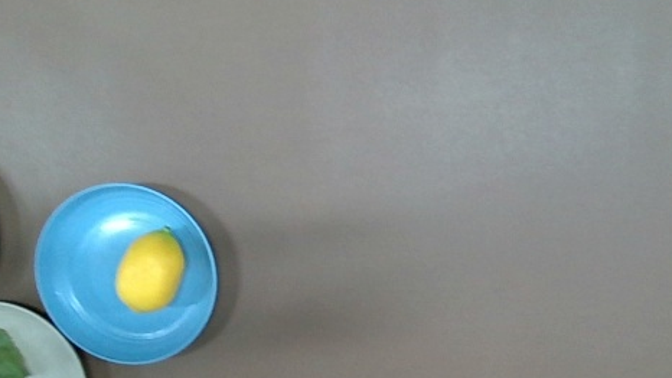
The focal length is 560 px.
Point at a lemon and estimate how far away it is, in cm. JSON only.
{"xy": [150, 269], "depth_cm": 56.0}
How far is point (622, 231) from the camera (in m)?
0.589
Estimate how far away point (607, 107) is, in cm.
56.8
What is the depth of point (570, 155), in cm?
57.9
